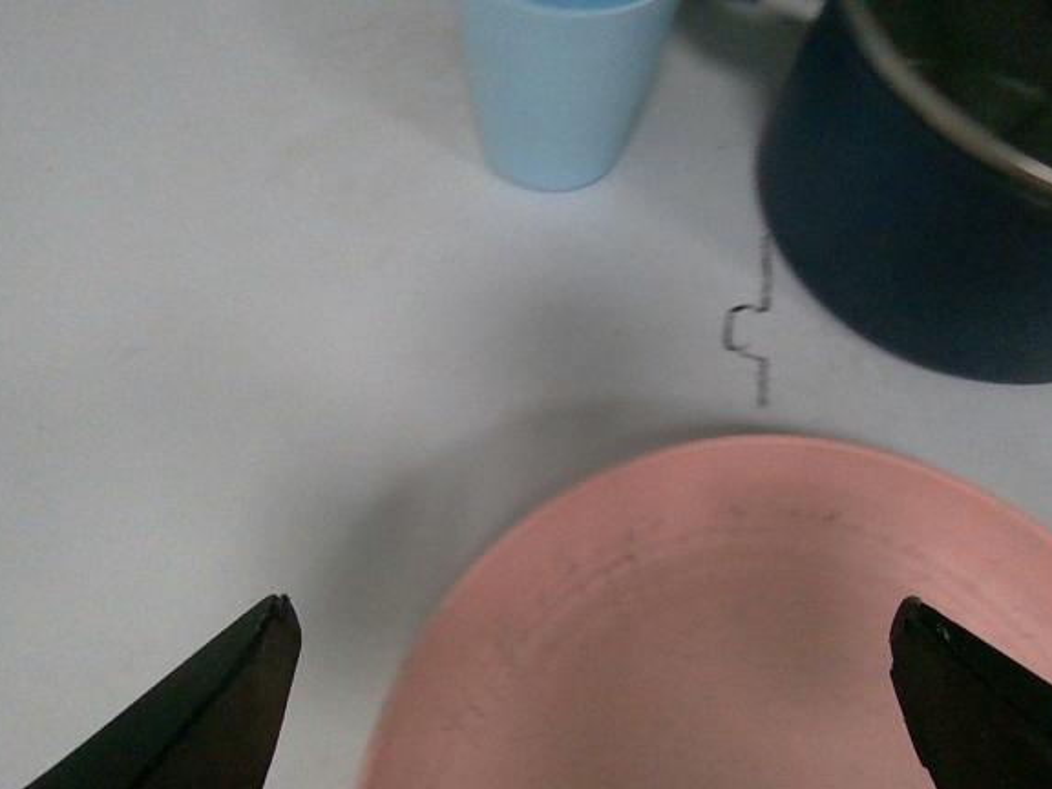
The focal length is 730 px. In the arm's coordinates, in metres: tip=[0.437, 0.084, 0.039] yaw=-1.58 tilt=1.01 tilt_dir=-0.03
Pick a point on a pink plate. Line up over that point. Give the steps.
Pink plate: at (649, 689)
Spot straight below the gripper: (524, 714)
Error right in the image ≈ 0.036 m
Error up in the image ≈ 0.008 m
Image right, in the arm's axes = (cos(yaw), sin(yaw)) = (cos(-1.58), sin(-1.58)) = (-0.009, -1.000)
Image up, in the arm's axes = (-sin(yaw), cos(yaw)) = (1.000, -0.009)
Move = error right * image right + error up * image up = 0.036 * (-0.009, -1.000) + 0.008 * (1.000, -0.009) = (0.008, -0.036) m
Goal = tip + move = (0.437, 0.084) + (0.008, -0.036) = (0.445, 0.048) m
Distance to move = sqrt(0.008^2 + (-0.036)^2) = 0.037 m
Lined up to begin with (within 0.02 m)? 0.037 >= 0.02, so no
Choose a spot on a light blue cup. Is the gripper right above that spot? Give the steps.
Light blue cup: at (559, 68)
Spot straight below the gripper: (524, 714)
Error right in the image ≈ 0.005 m
Error up in the image ≈ 0.175 m
Image right, in the arm's axes = (cos(yaw), sin(yaw)) = (cos(-1.58), sin(-1.58)) = (-0.009, -1.000)
Image up, in the arm's axes = (-sin(yaw), cos(yaw)) = (1.000, -0.009)
Move = error right * image right + error up * image up = 0.005 * (-0.009, -1.000) + 0.175 * (1.000, -0.009) = (0.175, -0.007) m
Goal = tip + move = (0.437, 0.084) + (0.175, -0.007) = (0.612, 0.077) m
Distance to move = sqrt(0.175^2 + (-0.007)^2) = 0.175 m
Lined up (within 0.02 m)? 0.175 >= 0.02, so no
